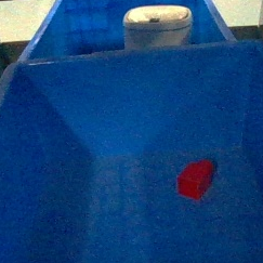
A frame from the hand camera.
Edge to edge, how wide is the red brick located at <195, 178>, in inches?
Just about 1.7 in.

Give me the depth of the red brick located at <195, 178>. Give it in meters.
I'd estimate 0.585 m.

